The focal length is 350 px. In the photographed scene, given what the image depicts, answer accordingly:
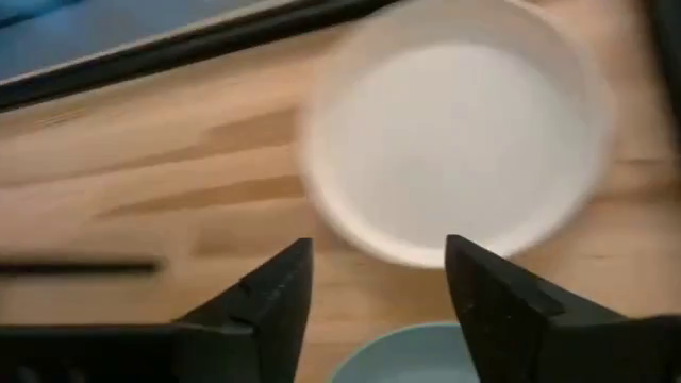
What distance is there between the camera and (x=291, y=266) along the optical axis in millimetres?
82

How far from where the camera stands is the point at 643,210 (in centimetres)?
18.5

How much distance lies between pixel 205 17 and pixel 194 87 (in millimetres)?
63

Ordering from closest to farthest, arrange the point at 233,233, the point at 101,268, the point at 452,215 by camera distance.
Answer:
the point at 452,215 < the point at 233,233 < the point at 101,268

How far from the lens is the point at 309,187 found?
250 mm

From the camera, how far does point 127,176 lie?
30.4 cm

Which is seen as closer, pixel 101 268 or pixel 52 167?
pixel 101 268

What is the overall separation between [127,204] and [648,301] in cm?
36.9

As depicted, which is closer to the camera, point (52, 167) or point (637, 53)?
point (637, 53)

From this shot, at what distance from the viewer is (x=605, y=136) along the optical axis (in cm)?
19.6

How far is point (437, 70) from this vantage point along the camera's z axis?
234mm

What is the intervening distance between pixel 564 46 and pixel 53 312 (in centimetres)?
44.5

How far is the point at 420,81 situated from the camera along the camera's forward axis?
23.6 cm

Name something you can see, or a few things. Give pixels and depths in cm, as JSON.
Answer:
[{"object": "white plate", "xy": [458, 144], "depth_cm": 22.0}]

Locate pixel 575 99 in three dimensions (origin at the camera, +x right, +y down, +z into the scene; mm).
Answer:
(135, -55, 205)

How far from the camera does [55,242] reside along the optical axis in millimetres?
313

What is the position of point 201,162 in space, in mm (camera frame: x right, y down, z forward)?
(-120, -24, 283)

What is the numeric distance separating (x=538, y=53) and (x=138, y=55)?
1.096 feet
